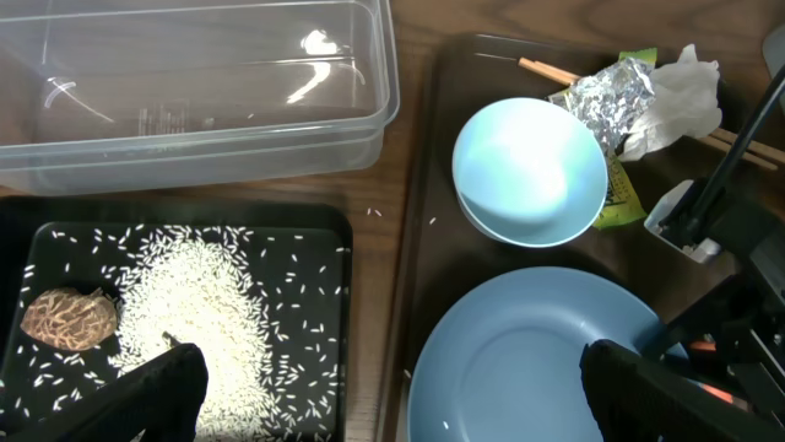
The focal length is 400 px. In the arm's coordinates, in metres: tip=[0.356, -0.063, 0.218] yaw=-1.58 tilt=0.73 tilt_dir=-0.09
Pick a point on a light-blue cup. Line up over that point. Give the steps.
Light-blue cup: at (530, 172)
Spot straight below the gripper: (373, 342)
Error right in the picture ≈ 0.133 m
Error up in the picture ≈ 0.142 m
Picture right, in the arm's axes = (cos(yaw), sin(yaw)) = (cos(-1.58), sin(-1.58)) = (-0.009, -1.000)
Picture up, in the arm's axes = (-sin(yaw), cos(yaw)) = (1.000, -0.009)
Move = error right × picture right + error up × picture up = 0.133 × (-0.009, -1.000) + 0.142 × (1.000, -0.009) = (0.141, -0.134) m
Goal = tip + move = (0.356, -0.063) + (0.141, -0.134) = (0.497, -0.197) m
Distance to move = √(0.141² + (-0.134)²) = 0.195 m
Lined up already (within 0.02 m)? 0.195 ≥ 0.02, so no
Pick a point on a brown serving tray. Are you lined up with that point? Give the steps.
Brown serving tray: at (450, 257)
Spot straight below the gripper: (373, 342)
Error right in the picture ≈ 0.062 m
Error up in the picture ≈ 0.068 m
Picture right, in the arm's axes = (cos(yaw), sin(yaw)) = (cos(-1.58), sin(-1.58)) = (-0.009, -1.000)
Picture up, in the arm's axes = (-sin(yaw), cos(yaw)) = (1.000, -0.009)
Move = error right × picture right + error up × picture up = 0.062 × (-0.009, -1.000) + 0.068 × (1.000, -0.009) = (0.067, -0.063) m
Goal = tip + move = (0.356, -0.063) + (0.067, -0.063) = (0.423, -0.126) m
Distance to move = √(0.067² + (-0.063)²) = 0.092 m
Lined up (within 0.02 m)? 0.092 ≥ 0.02, so no
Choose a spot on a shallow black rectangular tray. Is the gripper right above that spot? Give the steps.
Shallow black rectangular tray: at (33, 216)
Spot straight below the gripper: (373, 342)
Error right in the picture ≈ -0.271 m
Error up in the picture ≈ 0.094 m
Picture right, in the arm's axes = (cos(yaw), sin(yaw)) = (cos(-1.58), sin(-1.58)) = (-0.009, -1.000)
Picture up, in the arm's axes = (-sin(yaw), cos(yaw)) = (1.000, -0.009)
Move = error right × picture right + error up × picture up = -0.271 × (-0.009, -1.000) + 0.094 × (1.000, -0.009) = (0.096, 0.270) m
Goal = tip + move = (0.356, -0.063) + (0.096, 0.270) = (0.452, 0.207) m
Distance to move = √(0.096² + 0.270²) = 0.287 m
Lined up (within 0.02 m)? 0.287 ≥ 0.02, so no
